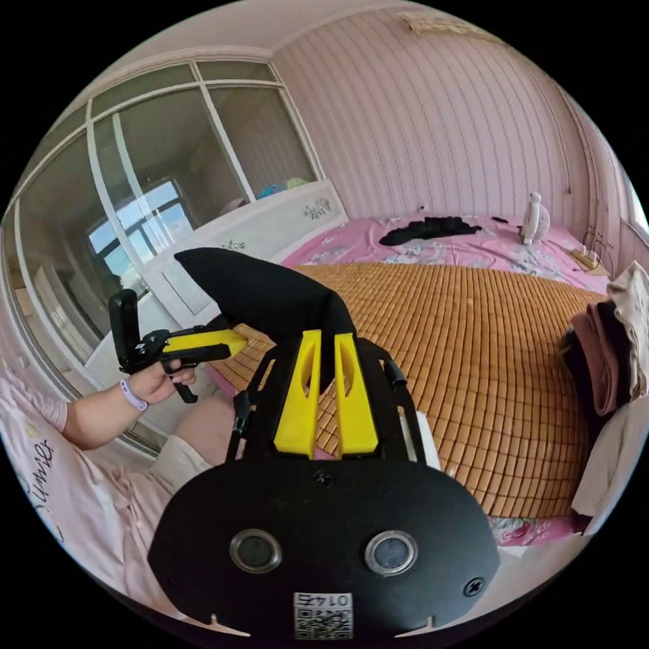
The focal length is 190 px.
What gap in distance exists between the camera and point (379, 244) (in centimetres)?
115.0

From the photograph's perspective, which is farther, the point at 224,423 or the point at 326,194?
the point at 326,194

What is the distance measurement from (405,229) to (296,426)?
142.3cm

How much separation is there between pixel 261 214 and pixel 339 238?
2.251ft

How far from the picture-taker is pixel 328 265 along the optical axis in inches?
45.31

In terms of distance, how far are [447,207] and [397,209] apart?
0.501m

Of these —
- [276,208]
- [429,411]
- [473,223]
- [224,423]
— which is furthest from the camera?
[276,208]

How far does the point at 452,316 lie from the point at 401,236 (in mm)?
808

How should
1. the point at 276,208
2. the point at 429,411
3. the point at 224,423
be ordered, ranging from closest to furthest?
the point at 429,411, the point at 224,423, the point at 276,208

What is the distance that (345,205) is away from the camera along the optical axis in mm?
1857

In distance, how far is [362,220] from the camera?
1.805 meters

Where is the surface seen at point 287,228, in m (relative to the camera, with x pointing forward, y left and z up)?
(1.478, 0.294, 0.877)

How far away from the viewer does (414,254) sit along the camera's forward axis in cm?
91.4

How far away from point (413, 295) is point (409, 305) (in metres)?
0.065

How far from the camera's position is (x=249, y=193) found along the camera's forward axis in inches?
48.46

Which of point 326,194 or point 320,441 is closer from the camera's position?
point 320,441

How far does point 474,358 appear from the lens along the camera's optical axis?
0.398 m

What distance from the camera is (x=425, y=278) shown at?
719mm

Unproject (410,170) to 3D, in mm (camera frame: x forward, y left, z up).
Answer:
(1220, -791, 1441)

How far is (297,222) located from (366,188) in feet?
2.748

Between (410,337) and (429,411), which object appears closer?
(429,411)

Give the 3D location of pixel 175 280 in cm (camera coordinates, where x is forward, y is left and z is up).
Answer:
(95.0, 91.5, 31.3)

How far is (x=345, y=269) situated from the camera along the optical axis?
1.023 meters
